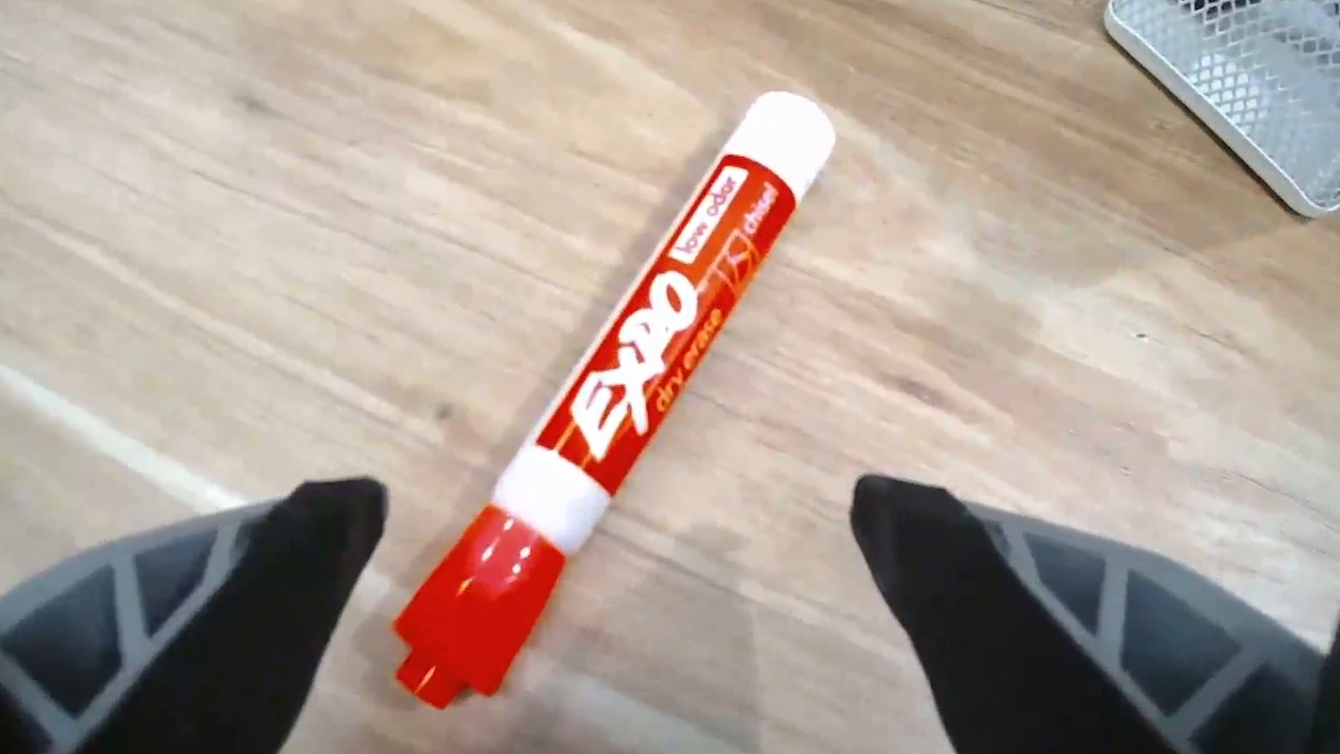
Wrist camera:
In this image, the depth of the red-and-white dry-erase marker located at 469,619 is roughly 12.4 cm.
The real width of the red-and-white dry-erase marker located at 469,619 is roughly 1.6 cm.
From one end to the other, the red-and-white dry-erase marker located at 469,619 is roughly 12.2 cm.
